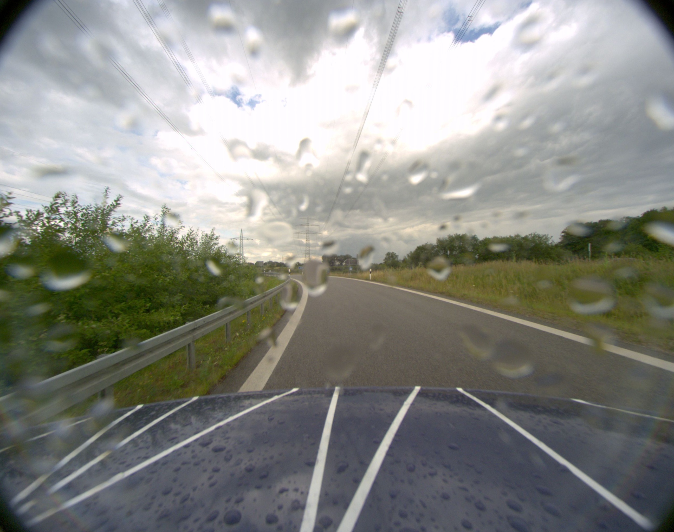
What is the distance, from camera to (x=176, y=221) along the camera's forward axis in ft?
26.2

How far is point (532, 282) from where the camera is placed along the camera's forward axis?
35.6 feet

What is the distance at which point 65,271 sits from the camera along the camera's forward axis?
4034 millimetres

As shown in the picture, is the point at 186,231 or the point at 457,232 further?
the point at 457,232

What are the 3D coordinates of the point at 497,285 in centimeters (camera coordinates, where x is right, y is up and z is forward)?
(846, -91, 1256)

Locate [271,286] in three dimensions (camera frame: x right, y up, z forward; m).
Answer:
(-7.37, -1.98, 26.02)

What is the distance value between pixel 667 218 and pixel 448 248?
5033 cm

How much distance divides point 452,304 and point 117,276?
9.12 meters

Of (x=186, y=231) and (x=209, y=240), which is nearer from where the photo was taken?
(x=186, y=231)

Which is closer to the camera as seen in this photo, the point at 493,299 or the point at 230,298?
the point at 230,298

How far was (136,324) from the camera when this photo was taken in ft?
15.4

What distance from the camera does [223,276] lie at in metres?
8.56

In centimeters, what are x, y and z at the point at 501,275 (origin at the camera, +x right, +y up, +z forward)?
(923, -37, 1339)

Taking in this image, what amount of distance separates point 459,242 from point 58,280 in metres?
57.5

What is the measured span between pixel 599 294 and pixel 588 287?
0.68 meters

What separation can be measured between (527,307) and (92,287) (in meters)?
12.5

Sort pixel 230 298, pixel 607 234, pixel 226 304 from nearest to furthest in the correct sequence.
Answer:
pixel 230 298, pixel 226 304, pixel 607 234

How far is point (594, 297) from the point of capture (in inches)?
333

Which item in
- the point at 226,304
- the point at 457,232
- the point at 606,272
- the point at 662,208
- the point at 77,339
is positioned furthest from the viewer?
the point at 662,208

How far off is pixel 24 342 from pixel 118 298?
1.04 meters

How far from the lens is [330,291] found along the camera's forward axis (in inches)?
569

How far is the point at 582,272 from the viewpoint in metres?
11.0

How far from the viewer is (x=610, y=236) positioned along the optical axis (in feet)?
238
